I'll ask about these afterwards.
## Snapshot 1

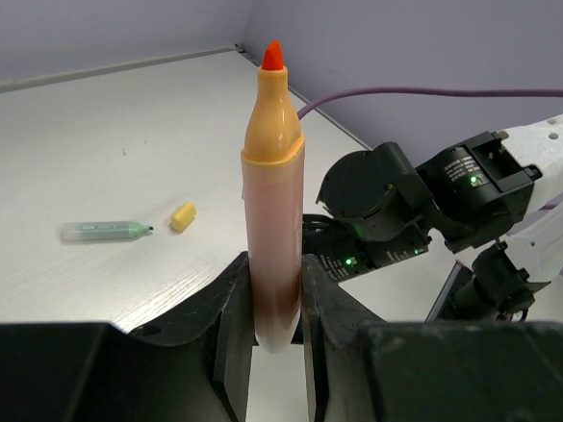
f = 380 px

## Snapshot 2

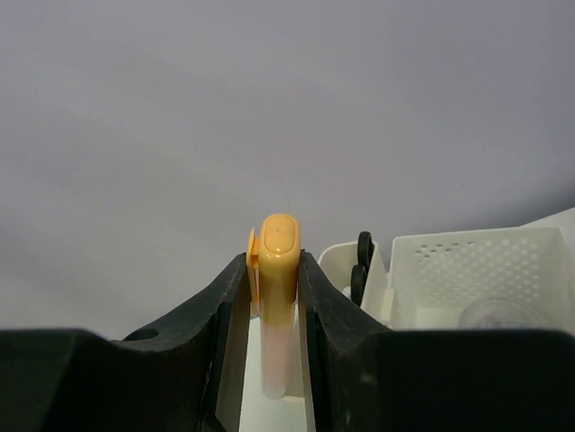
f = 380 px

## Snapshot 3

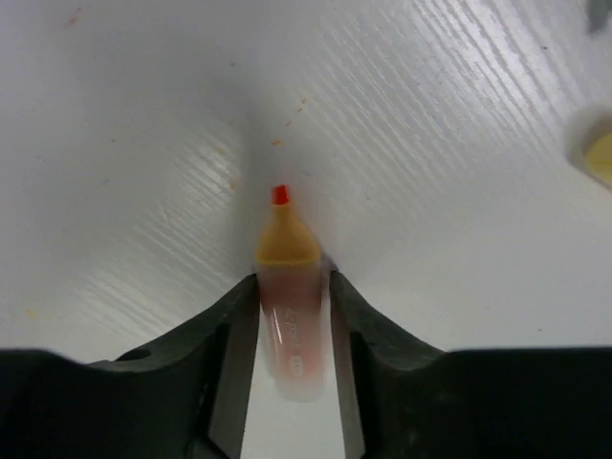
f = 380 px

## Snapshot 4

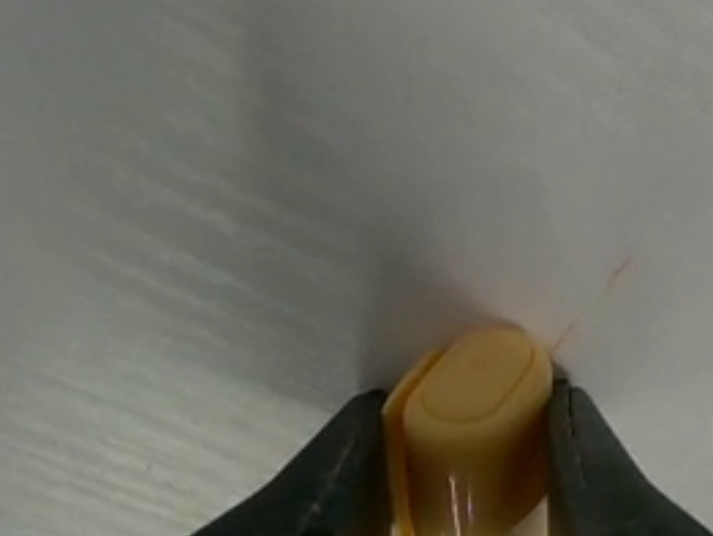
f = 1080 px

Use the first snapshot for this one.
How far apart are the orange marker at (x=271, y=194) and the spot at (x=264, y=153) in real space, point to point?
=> 0.5 inches.
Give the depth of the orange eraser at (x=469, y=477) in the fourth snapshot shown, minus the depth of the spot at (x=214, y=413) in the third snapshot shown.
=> 2.0 inches.
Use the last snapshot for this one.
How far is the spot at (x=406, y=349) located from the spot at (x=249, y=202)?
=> 1.2 inches.
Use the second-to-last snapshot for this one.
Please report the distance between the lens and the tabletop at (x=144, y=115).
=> 4.6 inches.
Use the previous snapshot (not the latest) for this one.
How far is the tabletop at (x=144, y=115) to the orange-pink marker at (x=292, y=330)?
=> 3.7 inches.
